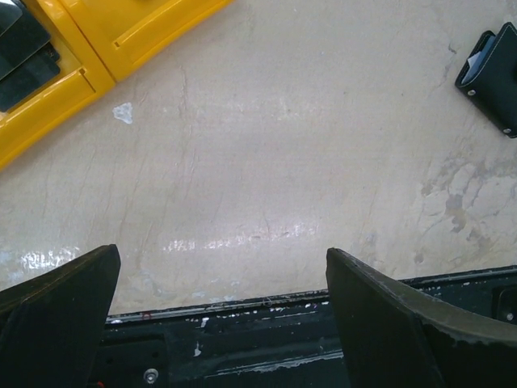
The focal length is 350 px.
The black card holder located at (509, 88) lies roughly 15.6 inches from the fingertips.
